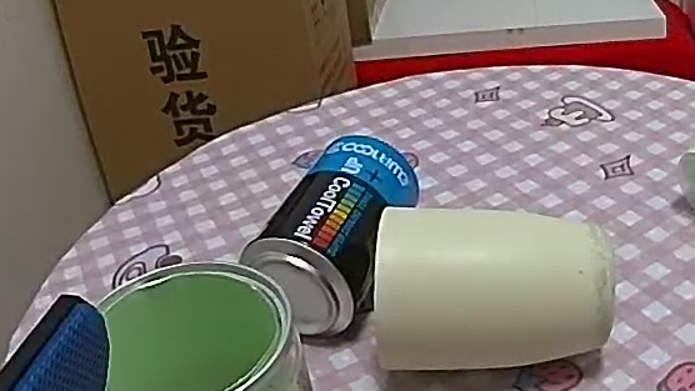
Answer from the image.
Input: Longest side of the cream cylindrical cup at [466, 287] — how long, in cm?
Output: about 10.5 cm
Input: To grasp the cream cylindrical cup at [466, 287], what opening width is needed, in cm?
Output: about 7.2 cm
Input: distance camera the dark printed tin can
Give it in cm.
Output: about 36.6 cm
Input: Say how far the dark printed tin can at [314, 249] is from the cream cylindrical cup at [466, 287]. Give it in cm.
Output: about 8.3 cm
